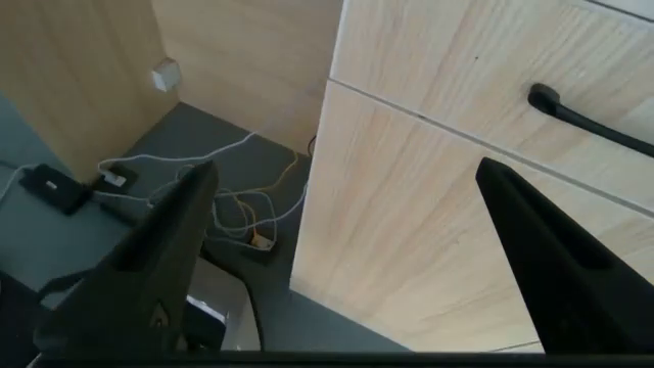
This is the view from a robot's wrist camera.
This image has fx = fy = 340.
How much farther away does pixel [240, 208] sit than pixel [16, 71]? approx. 324 millimetres
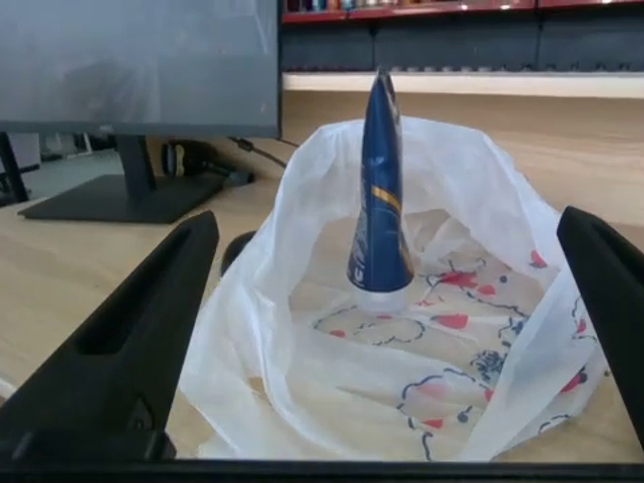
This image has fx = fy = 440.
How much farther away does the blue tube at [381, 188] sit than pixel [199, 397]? approx. 62 millimetres
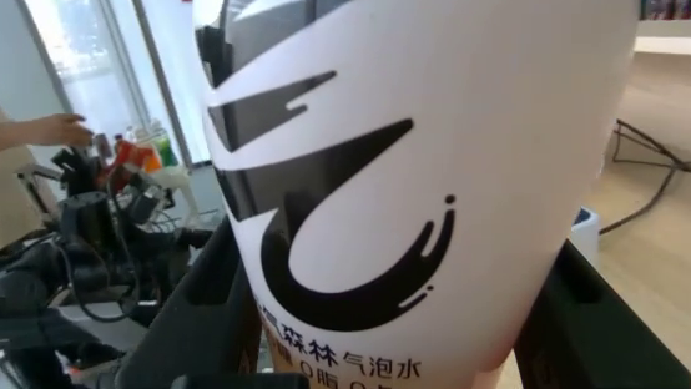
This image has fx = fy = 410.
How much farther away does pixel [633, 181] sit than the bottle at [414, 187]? approx. 472 millimetres
